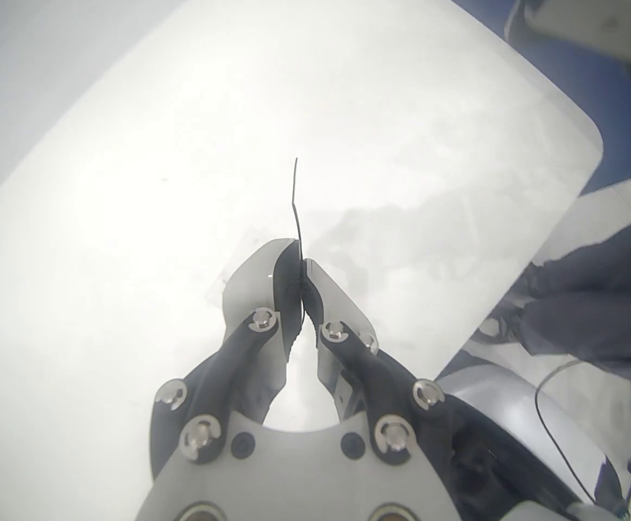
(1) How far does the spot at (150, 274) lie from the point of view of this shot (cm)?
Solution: Approximately 31.1 centimeters.
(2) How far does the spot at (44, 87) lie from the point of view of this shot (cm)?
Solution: Approximately 33.2 centimeters.
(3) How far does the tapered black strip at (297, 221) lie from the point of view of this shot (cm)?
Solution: Approximately 31.9 centimeters.
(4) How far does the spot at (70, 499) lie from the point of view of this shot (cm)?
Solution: Approximately 27.4 centimeters.
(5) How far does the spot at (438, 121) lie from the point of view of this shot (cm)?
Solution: Approximately 34.5 centimeters.
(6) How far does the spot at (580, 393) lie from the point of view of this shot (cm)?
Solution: Approximately 87.6 centimeters.
